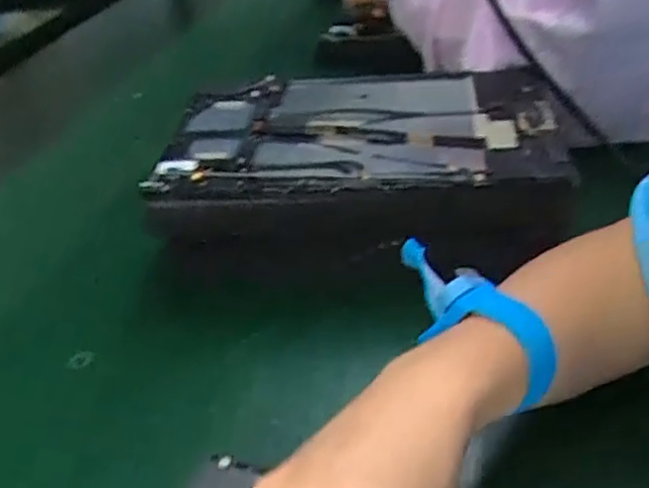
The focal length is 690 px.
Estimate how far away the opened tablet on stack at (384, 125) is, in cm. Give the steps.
Edges: (138, 184), (576, 168)
True size: about 27.5 cm
Size in pixels = sqrt((576 - 138)^2 + (184 - 168)^2) = 438 px
Depth = focal length * true size / size in pixels = 690 * 27.5 / 438 = 43.3 cm
